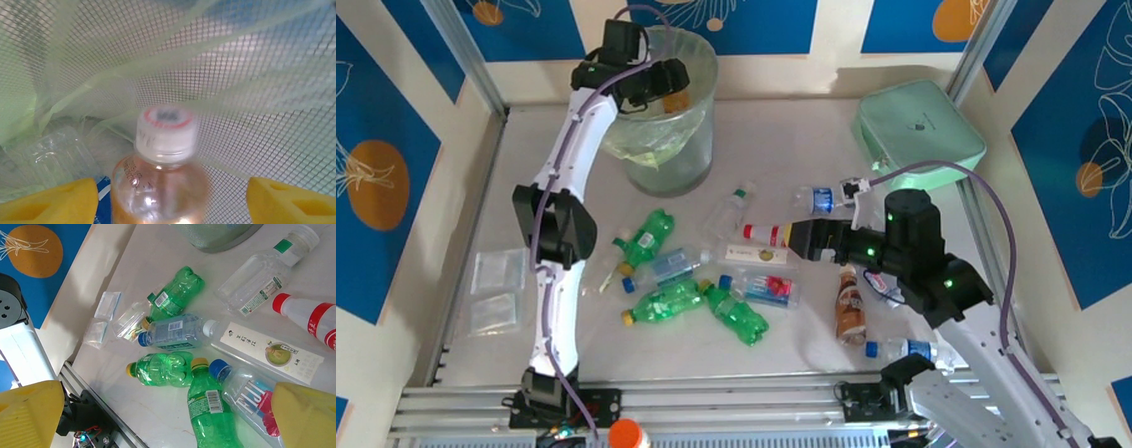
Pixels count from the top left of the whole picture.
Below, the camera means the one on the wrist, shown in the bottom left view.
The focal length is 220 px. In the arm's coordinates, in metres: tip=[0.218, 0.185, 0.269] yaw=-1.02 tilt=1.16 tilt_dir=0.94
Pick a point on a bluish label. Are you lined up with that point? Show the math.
Bluish label: at (174, 331)
Spot straight below the gripper: (311, 427)
Error right in the picture ≈ -0.160 m
Error up in the picture ≈ 0.157 m
Picture right, in the arm's axes = (cos(yaw), sin(yaw)) = (cos(-1.02), sin(-1.02)) = (0.523, -0.852)
Picture up, in the arm's axes = (-sin(yaw), cos(yaw)) = (0.852, 0.523)
Move = error right · picture right + error up · picture up = -0.160 · (0.523, -0.852) + 0.157 · (0.852, 0.523) = (0.050, 0.218) m
Target = tip + move = (0.218, 0.185) + (0.050, 0.218) = (0.268, 0.403) m
Length of the move = √(0.050² + 0.218²) = 0.224 m
Lined up (within 0.02 m)? 0.224 ≥ 0.02, so no
